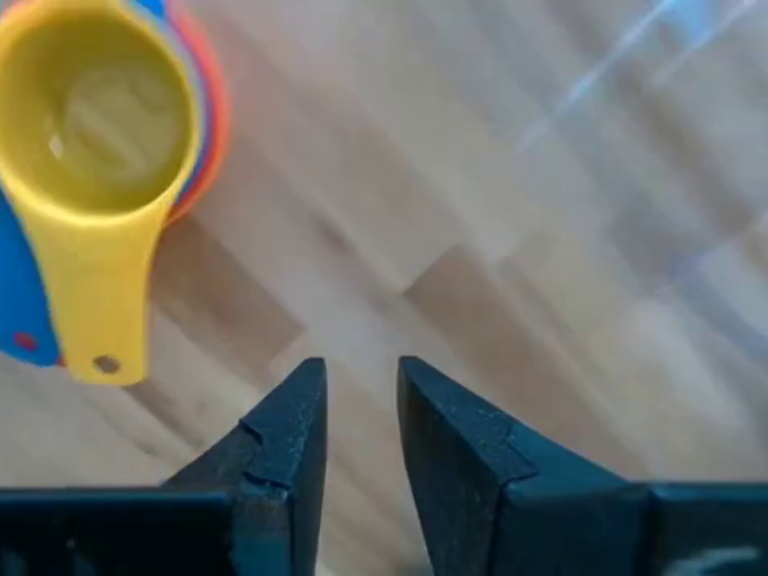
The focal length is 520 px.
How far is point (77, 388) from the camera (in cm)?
25.6
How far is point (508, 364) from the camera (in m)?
0.26
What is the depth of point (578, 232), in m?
0.25
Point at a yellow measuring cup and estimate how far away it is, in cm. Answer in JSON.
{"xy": [79, 111], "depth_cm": 19.9}
